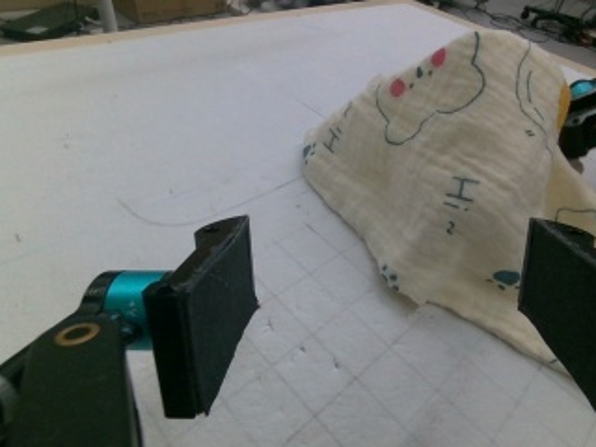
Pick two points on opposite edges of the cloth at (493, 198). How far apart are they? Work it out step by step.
Actual span ≈ 9.3 cm
Edges: (386, 282), (557, 149)
Span in the image = sqrt((557 - 386)^2 + (282 - 149)^2) = 217 px
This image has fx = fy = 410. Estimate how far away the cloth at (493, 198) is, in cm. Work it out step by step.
Distance from the camera = focal length * actual span / span in the image = 410 * 9.3 / 217 = 17.6 cm
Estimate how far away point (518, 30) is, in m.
2.87
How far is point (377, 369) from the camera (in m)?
0.15
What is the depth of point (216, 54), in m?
0.35
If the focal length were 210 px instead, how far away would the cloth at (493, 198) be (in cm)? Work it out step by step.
Distance from the camera = focal length * actual span / span in the image = 210 * 9.3 / 217 = 9.0 cm
